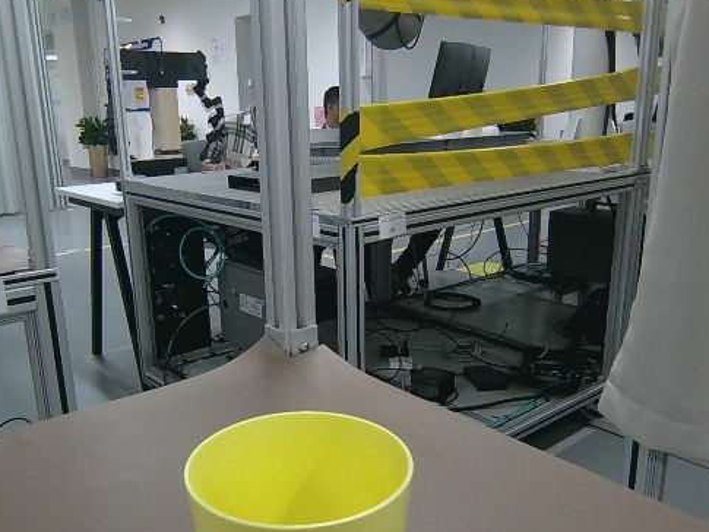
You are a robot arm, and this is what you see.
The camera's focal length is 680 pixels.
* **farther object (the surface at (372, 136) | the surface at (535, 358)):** surface at (535, 358)
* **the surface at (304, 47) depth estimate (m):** 0.61
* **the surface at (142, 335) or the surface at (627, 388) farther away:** surface at (142, 335)
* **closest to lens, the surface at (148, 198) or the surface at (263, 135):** surface at (263, 135)
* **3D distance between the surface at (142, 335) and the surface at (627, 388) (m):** 1.95
